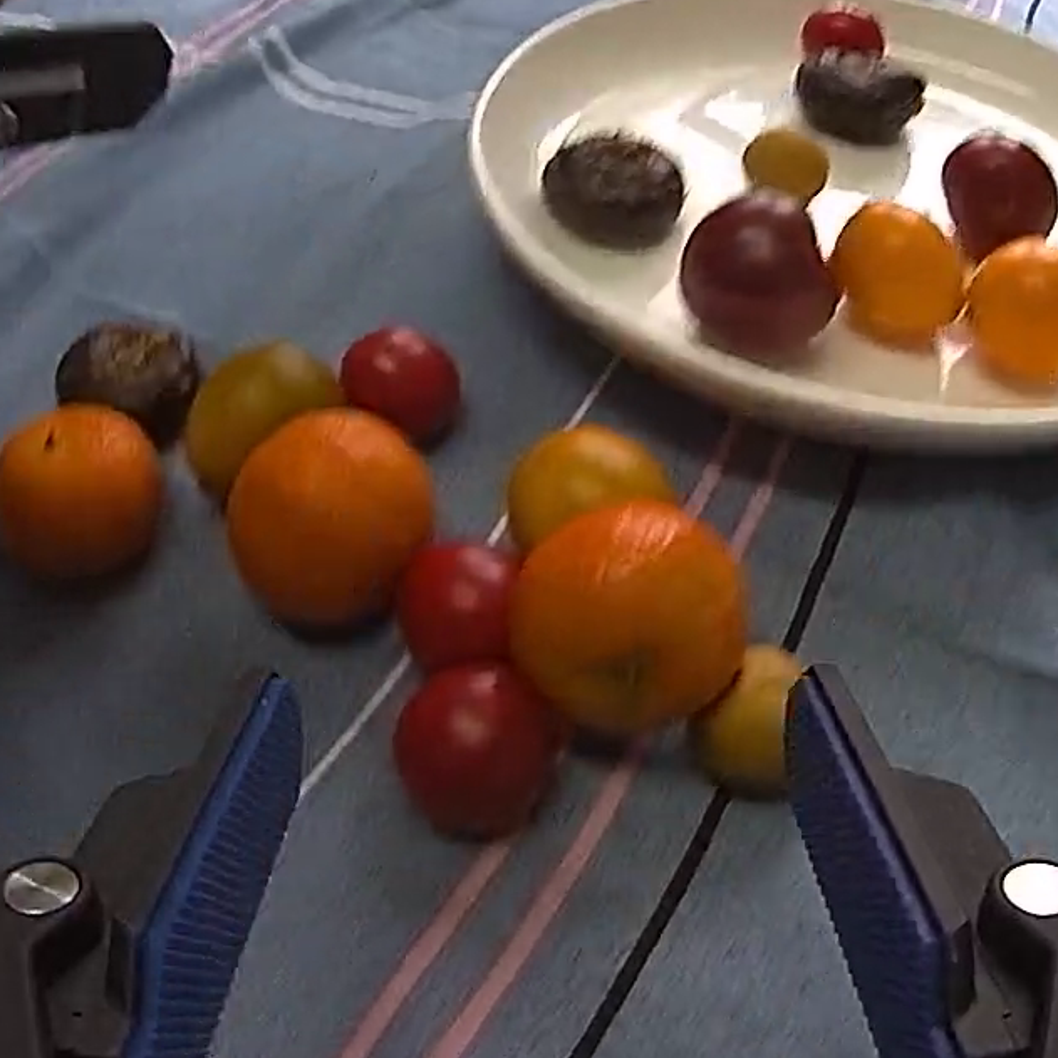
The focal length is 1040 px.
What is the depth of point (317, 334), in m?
0.29
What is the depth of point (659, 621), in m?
0.17
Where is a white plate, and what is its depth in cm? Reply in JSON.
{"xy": [693, 67], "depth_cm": 37.8}
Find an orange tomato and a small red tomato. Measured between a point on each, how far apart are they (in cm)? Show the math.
Orange tomato: pixel (897, 272), depth: about 25.9 cm
Small red tomato: pixel (478, 740), depth: about 17.6 cm
Gap across the image: about 14.2 cm
Depth gap = 25.9 - 17.6 = 8.3 cm
Straight-line distance = sqrt(gap across the image^2 + depth gap^2) = sqrt(14.2^2 + 8.3^2) = 16.4 cm
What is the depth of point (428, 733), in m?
0.18
